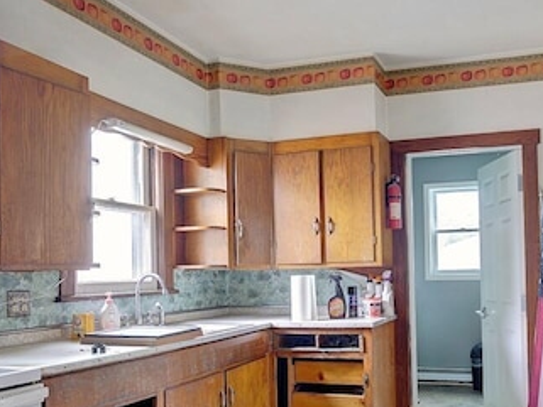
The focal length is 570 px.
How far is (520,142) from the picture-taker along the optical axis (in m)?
3.68

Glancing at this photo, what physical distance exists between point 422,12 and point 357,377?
2.14 m

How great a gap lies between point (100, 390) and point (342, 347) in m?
1.62

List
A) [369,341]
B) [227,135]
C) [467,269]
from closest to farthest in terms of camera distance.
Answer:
[369,341] < [227,135] < [467,269]

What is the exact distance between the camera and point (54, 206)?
2532mm

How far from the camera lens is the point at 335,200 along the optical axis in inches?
150

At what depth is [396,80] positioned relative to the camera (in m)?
4.09

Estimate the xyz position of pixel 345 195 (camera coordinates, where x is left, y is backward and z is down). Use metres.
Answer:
(-0.50, -3.79, -0.05)

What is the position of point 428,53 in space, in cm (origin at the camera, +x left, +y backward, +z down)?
(-105, -380, -99)

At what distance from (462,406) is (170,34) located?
383cm

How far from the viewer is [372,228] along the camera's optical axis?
3696 millimetres

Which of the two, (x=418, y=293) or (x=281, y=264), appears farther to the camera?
(x=418, y=293)

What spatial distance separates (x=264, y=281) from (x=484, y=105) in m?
1.98

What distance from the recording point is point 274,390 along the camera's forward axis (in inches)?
137

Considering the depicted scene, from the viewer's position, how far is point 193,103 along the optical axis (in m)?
3.88

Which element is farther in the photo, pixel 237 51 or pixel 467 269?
pixel 467 269

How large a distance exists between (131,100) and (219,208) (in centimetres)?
87

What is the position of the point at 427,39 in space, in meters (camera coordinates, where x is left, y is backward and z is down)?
(-0.98, -3.59, -1.01)

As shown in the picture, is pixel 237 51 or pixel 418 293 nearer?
pixel 237 51

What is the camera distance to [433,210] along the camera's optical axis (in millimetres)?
5962

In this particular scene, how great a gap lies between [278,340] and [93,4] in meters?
2.10

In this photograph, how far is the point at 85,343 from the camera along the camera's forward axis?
8.75 ft

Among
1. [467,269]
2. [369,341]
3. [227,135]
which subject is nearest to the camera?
[369,341]
